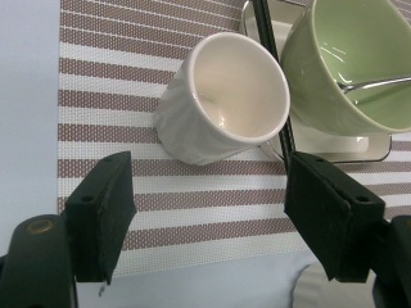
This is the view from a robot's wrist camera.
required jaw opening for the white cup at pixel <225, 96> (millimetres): 59
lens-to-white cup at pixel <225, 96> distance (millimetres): 201
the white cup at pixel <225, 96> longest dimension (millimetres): 84
